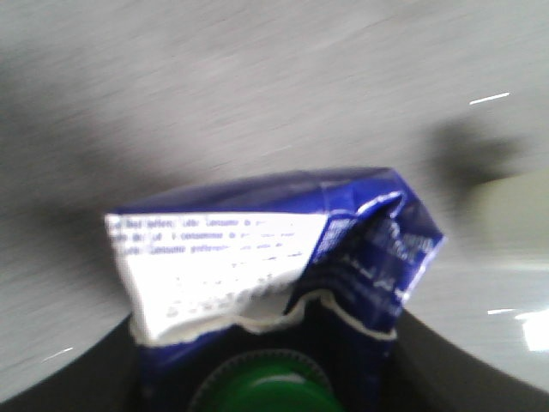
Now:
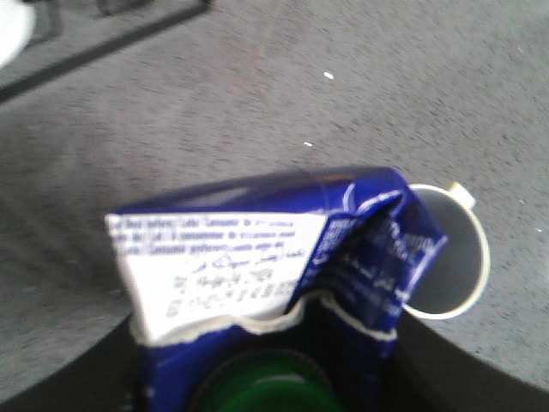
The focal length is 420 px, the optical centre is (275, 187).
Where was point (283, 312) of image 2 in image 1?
moved
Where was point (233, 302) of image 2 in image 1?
moved
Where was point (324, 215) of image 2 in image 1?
moved
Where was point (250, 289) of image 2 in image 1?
moved
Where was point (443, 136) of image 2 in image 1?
out of view
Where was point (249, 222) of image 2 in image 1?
moved
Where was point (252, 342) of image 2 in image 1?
on the gripper
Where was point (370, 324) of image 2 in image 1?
on the gripper
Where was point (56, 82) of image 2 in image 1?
out of view
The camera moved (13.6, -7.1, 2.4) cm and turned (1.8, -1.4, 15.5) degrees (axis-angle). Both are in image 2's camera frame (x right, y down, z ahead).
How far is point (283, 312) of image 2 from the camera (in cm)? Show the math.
In image 1: it moved, so can't triangulate
Depth by eye ≈ 8.0 cm
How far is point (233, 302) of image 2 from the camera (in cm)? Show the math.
In image 1: it moved, so can't triangulate
Depth by eye ≈ 7.2 cm
